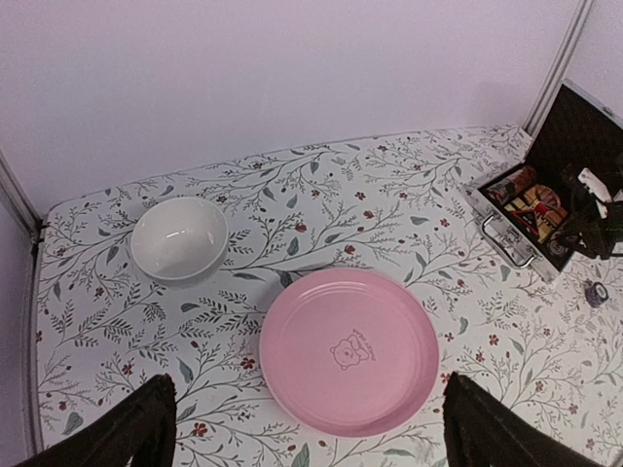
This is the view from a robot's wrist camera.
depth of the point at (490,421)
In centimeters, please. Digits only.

6.4

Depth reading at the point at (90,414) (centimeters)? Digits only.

26.7

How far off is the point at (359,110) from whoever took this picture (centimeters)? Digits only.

56.1

